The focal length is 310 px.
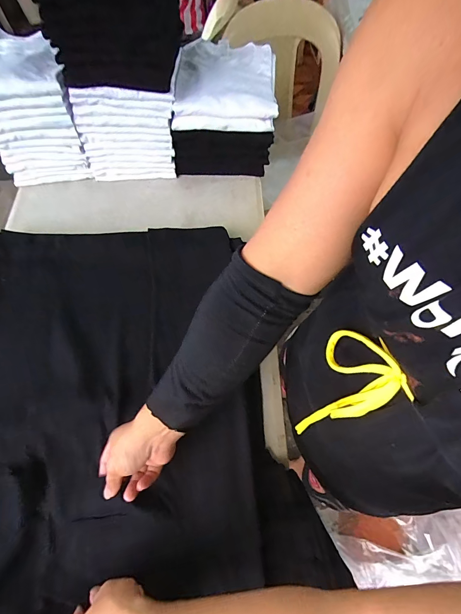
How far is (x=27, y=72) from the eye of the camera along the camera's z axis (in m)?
0.59

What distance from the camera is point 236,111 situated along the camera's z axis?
671 millimetres

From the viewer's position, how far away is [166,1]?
0.64 meters

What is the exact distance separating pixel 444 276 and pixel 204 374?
22.5cm

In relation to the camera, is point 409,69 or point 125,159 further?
point 125,159

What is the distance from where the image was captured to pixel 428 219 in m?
0.18

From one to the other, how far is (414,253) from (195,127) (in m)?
0.64

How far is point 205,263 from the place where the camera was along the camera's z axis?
617 mm

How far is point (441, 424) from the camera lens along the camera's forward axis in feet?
0.67

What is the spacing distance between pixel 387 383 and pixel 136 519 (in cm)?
37.7

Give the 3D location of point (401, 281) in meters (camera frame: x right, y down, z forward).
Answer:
(0.111, -0.015, 0.207)

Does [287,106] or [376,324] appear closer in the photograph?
[376,324]

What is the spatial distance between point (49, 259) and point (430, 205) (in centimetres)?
64.0

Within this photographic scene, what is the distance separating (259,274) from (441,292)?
0.14m

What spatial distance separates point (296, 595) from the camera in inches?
9.30

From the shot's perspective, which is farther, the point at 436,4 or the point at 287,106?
the point at 287,106

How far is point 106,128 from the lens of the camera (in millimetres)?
682

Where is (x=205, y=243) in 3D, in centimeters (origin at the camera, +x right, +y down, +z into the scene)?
(-5.3, -12.7, 62.9)

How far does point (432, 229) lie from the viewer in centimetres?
17.7

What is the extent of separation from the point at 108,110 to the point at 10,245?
35.1 cm

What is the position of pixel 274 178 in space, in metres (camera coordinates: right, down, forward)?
(0.179, -0.541, 1.347)

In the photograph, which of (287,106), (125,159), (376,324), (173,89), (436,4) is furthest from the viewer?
(287,106)

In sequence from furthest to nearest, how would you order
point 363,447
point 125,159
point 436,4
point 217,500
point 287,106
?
point 287,106 → point 125,159 → point 217,500 → point 363,447 → point 436,4
